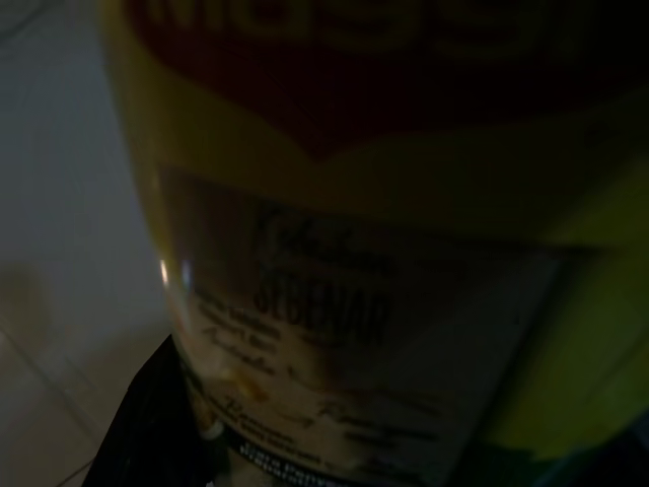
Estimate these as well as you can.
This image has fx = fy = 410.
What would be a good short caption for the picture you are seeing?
Dim close-up of yellow Maggi packaging
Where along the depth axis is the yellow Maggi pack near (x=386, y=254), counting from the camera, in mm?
around 52 millimeters
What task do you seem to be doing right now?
I seem to be reaching for or handling a packaged food product.
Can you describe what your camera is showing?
A dark, blurry close-up shows yellow Maggi packaging with a red logo area and a printed panel, with a pale tiled surface on the left and a black shape at the lower left.
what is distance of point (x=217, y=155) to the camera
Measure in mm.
around 58 millimeters
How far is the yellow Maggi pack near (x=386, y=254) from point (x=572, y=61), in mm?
around 32 millimeters
